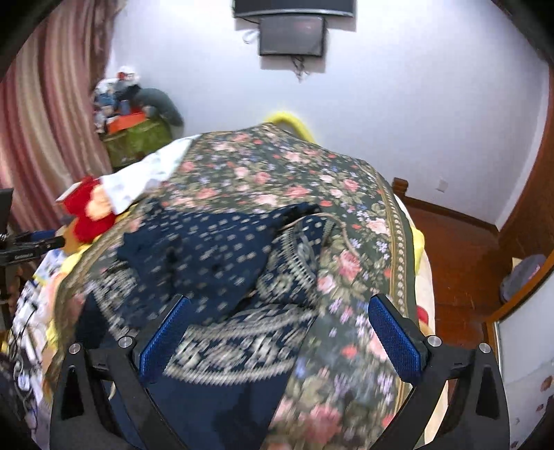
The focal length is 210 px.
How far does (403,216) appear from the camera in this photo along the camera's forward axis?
0.478 meters

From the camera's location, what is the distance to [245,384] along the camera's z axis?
0.717 feet

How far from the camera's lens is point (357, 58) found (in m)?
0.901

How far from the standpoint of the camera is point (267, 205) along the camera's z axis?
0.463m

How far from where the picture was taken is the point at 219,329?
279mm

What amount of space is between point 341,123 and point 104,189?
137.6 cm

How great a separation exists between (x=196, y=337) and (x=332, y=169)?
0.565 metres

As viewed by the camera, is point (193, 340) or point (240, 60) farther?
point (240, 60)

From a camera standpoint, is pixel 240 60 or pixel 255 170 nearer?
pixel 255 170

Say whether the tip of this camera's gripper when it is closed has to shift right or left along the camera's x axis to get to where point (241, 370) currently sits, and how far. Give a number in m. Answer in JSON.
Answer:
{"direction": "left", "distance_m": 0.050}

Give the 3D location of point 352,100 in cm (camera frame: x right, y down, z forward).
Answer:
(46.9, -85.1, 112.0)

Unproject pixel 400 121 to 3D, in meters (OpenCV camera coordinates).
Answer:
(0.807, -0.744, 1.103)

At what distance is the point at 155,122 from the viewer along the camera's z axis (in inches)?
52.35

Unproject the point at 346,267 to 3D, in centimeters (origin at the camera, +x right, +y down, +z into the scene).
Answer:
(12.3, 6.2, 37.5)

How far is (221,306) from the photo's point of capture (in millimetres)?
295

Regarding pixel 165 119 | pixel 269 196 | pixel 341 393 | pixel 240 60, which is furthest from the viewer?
pixel 165 119

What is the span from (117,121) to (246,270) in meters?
1.529

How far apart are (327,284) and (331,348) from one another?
0.113 meters

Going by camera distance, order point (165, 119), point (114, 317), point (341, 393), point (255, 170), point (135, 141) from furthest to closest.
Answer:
point (165, 119), point (135, 141), point (255, 170), point (114, 317), point (341, 393)

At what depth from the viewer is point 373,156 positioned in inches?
53.10

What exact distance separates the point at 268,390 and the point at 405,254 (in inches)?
14.61

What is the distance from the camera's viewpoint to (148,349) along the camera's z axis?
0.062 metres

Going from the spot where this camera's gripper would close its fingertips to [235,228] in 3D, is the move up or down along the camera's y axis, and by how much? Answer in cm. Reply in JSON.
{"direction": "up", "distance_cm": 4.4}

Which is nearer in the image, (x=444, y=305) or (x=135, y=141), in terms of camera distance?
(x=444, y=305)

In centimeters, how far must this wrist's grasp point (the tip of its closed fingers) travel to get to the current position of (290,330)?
18.0

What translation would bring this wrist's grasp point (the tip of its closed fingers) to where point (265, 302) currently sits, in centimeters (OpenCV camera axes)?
(-2.3, 6.9, 18.4)

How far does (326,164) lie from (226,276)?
0.478 metres
